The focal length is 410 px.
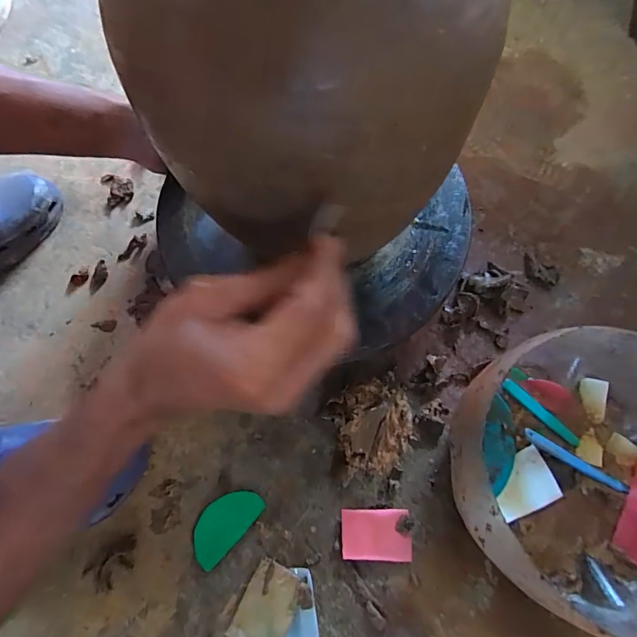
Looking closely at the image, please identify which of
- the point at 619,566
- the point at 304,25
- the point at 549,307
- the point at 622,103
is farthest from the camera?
the point at 622,103

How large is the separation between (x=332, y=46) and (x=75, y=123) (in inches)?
11.93

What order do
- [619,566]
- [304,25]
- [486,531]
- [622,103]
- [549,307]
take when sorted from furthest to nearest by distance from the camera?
[622,103], [549,307], [619,566], [486,531], [304,25]

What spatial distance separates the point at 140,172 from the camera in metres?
0.587

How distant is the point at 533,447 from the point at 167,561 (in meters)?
0.396

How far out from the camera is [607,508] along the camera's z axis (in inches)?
16.51

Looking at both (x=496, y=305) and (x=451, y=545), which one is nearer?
(x=451, y=545)

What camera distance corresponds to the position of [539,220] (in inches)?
22.16

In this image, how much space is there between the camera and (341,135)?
0.679ft

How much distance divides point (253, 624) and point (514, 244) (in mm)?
533

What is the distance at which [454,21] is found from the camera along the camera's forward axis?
19.6 centimetres

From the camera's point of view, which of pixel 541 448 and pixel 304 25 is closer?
pixel 304 25

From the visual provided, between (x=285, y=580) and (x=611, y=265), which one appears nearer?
(x=285, y=580)

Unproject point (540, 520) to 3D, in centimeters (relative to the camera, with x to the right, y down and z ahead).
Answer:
(22.3, 20.4, 41.4)

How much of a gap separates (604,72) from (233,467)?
2.555 ft

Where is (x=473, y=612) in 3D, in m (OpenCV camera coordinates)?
(0.152, 0.289, 0.404)

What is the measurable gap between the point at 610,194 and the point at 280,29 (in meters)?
0.575

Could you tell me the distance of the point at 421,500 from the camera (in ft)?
1.441

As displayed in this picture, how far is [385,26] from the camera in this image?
18.6 centimetres

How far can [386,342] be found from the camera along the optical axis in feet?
1.351

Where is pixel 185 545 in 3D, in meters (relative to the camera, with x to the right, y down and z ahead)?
(-0.136, 0.232, 0.420)

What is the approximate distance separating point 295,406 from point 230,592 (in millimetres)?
194

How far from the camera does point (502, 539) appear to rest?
0.320 meters
